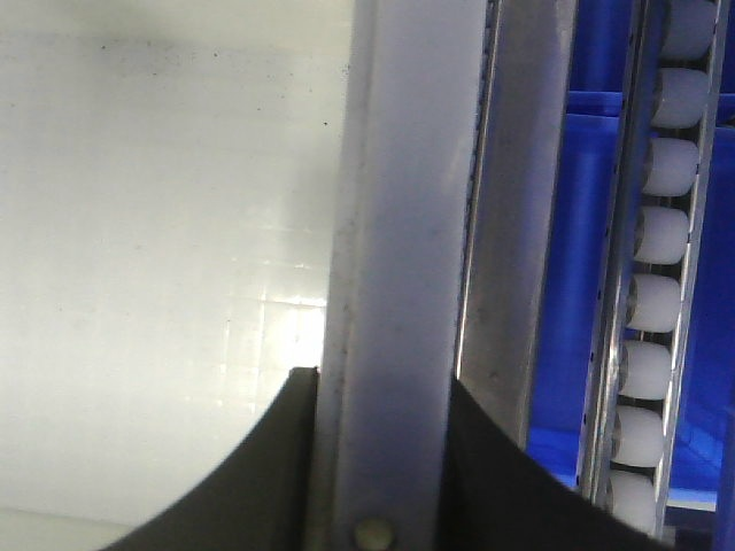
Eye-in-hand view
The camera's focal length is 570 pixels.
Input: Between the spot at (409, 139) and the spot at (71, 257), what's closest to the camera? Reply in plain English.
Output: The spot at (409, 139) is closer.
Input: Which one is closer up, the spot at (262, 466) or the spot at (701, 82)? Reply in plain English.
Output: It's the spot at (262, 466).
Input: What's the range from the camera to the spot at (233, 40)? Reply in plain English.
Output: Around 293 mm.
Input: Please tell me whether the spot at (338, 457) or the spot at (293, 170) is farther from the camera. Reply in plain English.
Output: That's the spot at (293, 170).
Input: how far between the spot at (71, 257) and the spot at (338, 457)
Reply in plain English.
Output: Roughly 268 mm.
